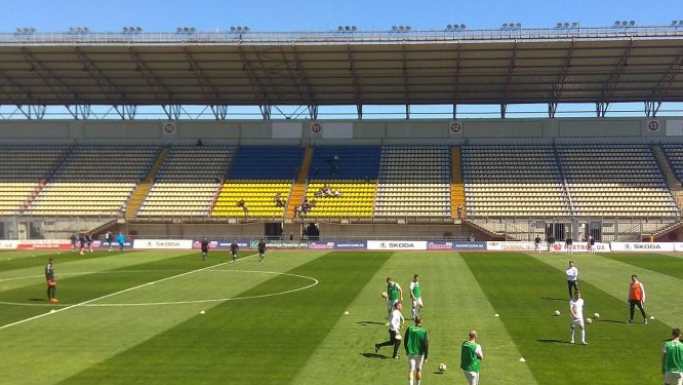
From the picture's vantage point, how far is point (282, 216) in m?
61.1

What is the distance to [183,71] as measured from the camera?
65.2m

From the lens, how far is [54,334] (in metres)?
19.2

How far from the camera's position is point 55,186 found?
6793 cm

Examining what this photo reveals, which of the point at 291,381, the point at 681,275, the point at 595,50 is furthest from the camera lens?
the point at 595,50

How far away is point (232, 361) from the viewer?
51.0ft

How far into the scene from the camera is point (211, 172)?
69.1 m

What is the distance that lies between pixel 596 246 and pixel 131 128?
55573 mm

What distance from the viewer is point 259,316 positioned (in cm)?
2153

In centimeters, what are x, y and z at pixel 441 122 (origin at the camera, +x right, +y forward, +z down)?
(1213, 7079, -835)

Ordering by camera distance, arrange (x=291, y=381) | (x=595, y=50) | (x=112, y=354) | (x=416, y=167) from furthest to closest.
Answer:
1. (x=416, y=167)
2. (x=595, y=50)
3. (x=112, y=354)
4. (x=291, y=381)

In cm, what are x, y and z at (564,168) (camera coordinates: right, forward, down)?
(2511, 6474, -264)

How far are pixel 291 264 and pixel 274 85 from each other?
3196 centimetres

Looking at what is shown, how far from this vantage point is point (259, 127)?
73.8 m

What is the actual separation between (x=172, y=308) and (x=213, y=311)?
1925mm

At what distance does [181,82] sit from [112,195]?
14.5 m

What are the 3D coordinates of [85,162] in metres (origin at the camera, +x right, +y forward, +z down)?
(-30.00, 71.72, -3.36)

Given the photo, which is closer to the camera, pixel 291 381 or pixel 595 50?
pixel 291 381

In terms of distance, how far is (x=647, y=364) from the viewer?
1452 centimetres

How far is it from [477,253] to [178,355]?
122ft

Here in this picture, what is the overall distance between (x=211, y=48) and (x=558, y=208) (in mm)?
38587

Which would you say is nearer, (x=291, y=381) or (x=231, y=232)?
(x=291, y=381)
